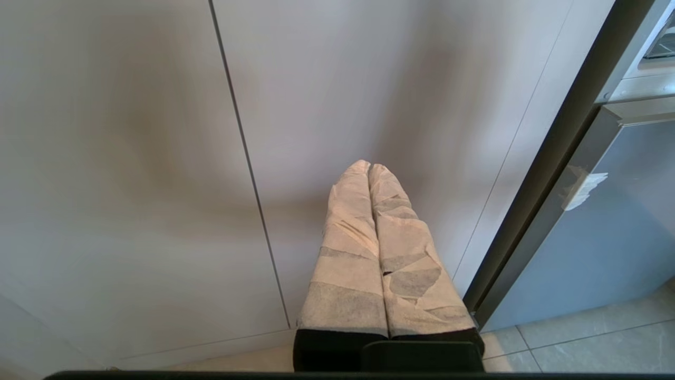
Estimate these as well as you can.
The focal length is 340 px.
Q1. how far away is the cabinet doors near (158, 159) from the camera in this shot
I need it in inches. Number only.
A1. 17.9

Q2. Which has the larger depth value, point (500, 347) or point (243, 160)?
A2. point (500, 347)

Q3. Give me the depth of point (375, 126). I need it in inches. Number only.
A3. 19.5

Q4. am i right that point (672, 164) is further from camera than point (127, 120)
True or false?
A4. true

